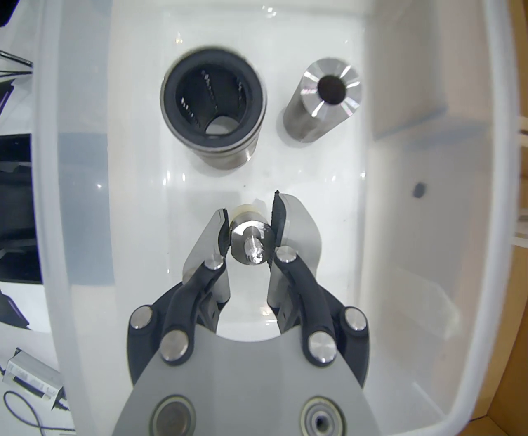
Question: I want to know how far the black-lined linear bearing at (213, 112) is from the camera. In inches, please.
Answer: Estimated at 6 in.

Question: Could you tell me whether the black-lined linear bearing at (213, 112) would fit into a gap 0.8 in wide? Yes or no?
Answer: No

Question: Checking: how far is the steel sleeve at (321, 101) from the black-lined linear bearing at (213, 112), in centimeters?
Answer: Somewhere around 8 cm.

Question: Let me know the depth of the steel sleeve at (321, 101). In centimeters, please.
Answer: 11 cm from the camera.

